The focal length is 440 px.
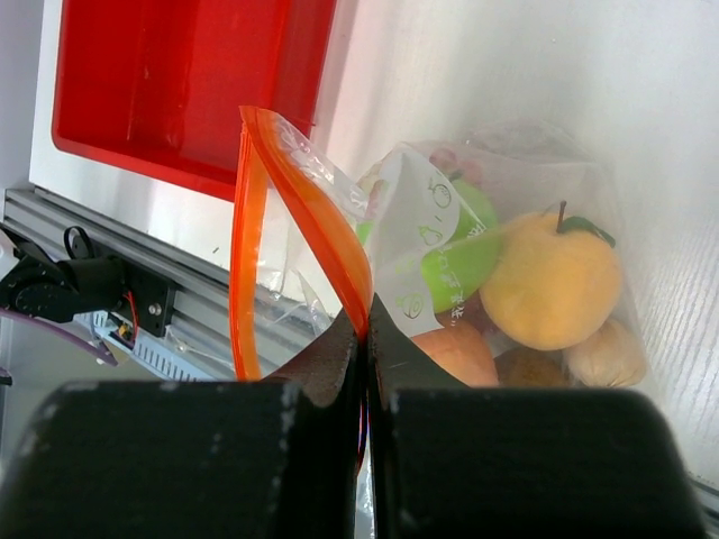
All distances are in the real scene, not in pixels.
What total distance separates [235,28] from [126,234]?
27.8 centimetres

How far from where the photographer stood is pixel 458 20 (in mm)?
331

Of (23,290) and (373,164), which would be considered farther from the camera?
(23,290)

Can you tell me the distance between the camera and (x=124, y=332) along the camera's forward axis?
544 mm

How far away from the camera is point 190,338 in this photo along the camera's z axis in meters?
0.493

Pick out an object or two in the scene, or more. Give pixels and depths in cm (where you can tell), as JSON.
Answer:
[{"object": "stem", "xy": [562, 211], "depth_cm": 29.6}, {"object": "zip-top bag", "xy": [410, 213]}]

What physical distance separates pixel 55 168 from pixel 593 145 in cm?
67.7

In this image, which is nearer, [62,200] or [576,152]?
[576,152]

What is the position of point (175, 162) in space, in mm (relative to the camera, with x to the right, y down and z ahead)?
(-190, -111, 439)

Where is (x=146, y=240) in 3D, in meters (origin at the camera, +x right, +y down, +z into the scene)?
(-0.262, -0.038, 0.524)

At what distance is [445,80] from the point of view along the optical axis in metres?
0.338

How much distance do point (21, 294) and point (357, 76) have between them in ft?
1.261

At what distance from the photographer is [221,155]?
17.91 inches

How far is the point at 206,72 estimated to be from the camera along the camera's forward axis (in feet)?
1.508

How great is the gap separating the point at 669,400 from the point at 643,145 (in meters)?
0.163

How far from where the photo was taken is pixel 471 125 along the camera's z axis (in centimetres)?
33.0

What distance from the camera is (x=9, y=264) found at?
1.355 ft

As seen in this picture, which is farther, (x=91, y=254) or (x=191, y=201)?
(x=91, y=254)
